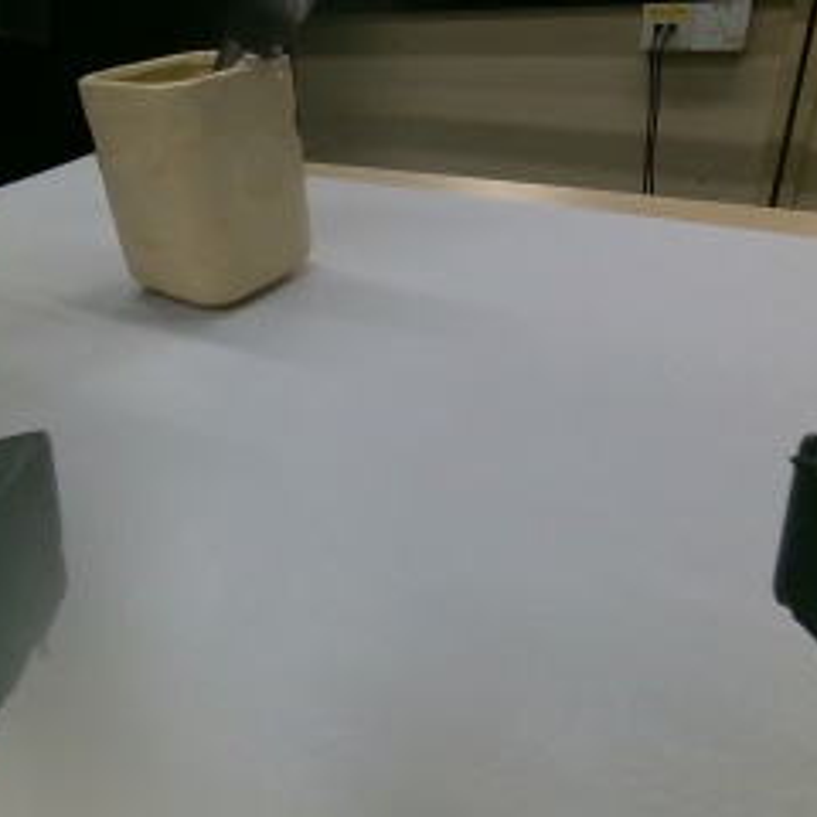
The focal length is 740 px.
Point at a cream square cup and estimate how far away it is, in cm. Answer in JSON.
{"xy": [192, 124], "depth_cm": 31.8}
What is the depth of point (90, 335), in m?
0.362
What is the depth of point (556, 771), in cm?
15.8
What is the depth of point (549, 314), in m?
0.333
